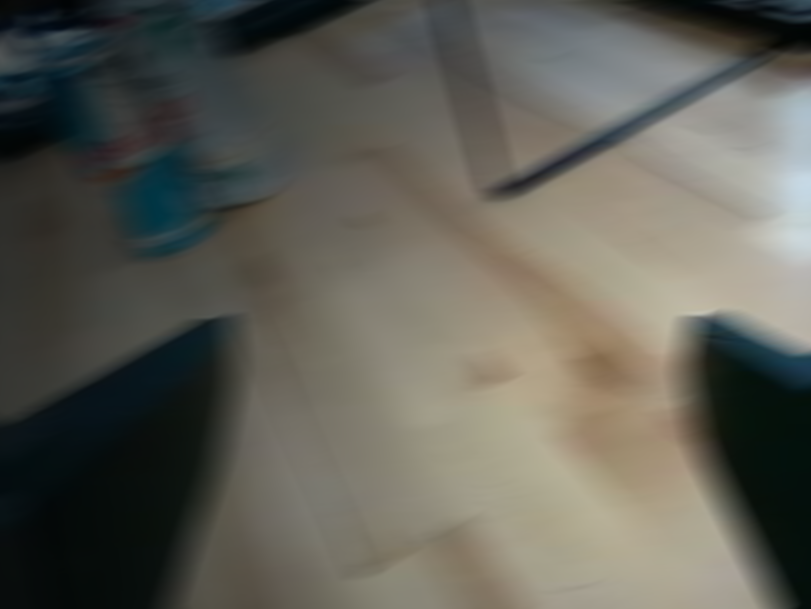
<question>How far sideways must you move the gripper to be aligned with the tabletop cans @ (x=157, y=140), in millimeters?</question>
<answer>162 millimeters left</answer>
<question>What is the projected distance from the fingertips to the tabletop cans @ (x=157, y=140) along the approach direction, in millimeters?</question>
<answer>335 millimeters</answer>
